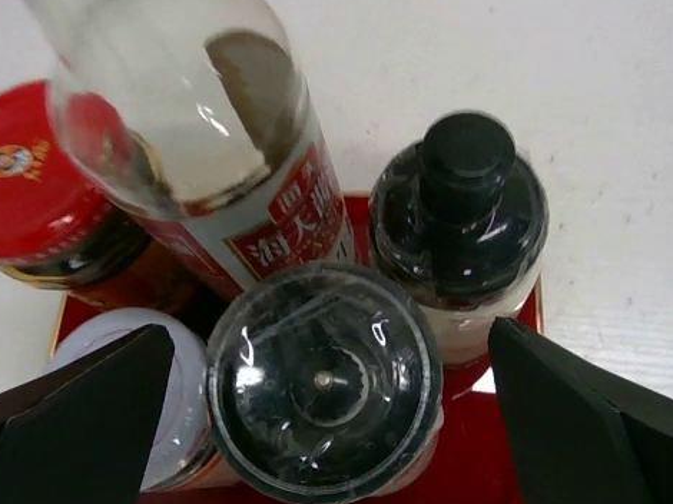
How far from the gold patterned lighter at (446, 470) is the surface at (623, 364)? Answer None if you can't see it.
None
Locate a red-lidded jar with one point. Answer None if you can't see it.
(9, 179)
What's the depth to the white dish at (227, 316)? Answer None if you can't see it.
None
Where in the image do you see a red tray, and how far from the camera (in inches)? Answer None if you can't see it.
(467, 501), 9.6 inches
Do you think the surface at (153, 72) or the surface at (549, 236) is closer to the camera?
The surface at (153, 72) is closer.
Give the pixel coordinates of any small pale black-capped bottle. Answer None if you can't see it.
(460, 206)
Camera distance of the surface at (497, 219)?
It's roughly 6.6 inches from the lens.
